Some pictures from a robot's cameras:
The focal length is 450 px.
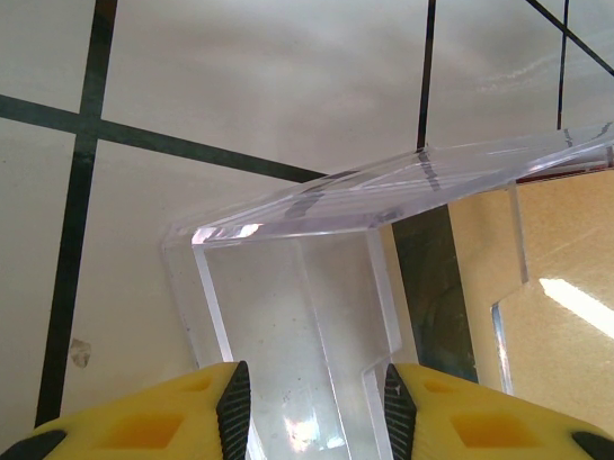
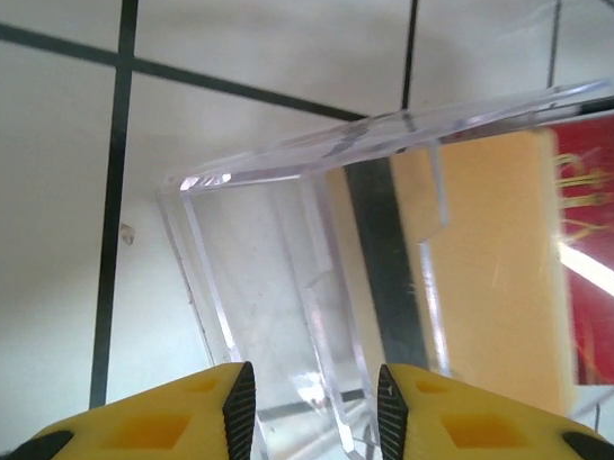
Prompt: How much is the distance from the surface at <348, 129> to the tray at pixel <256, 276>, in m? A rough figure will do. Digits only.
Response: 0.06

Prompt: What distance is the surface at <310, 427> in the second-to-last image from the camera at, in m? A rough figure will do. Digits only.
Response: 0.12

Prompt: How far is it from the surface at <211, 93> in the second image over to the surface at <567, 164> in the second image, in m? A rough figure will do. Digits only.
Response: 0.10

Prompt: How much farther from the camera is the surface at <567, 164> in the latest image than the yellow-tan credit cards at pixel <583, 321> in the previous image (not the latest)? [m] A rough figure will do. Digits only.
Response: 0.03

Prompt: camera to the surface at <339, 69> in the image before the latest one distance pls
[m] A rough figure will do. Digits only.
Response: 0.13

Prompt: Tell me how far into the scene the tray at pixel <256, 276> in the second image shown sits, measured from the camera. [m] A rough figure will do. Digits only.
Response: 0.14

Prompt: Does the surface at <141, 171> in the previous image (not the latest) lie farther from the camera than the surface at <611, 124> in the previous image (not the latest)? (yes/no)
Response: No

